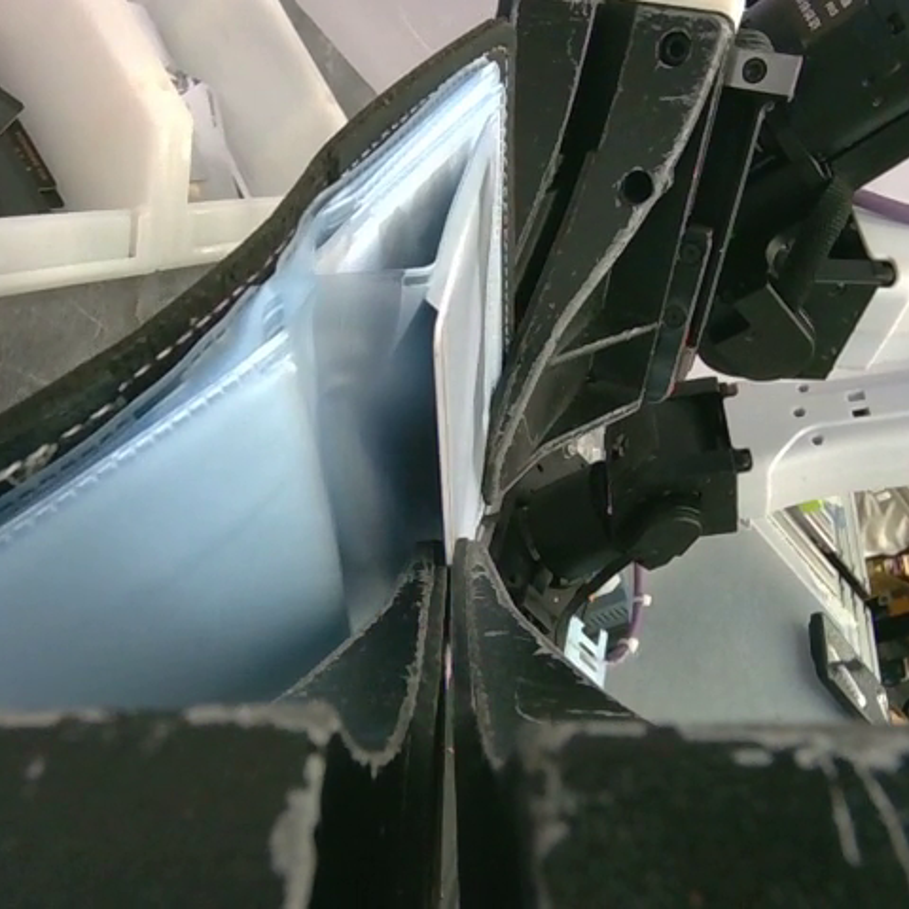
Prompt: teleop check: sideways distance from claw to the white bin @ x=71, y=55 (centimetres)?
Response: 16.0 centimetres left

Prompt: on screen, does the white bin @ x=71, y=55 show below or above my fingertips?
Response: above

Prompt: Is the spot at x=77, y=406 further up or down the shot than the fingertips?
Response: up

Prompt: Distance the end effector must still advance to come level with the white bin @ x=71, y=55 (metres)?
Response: about 0.267 metres

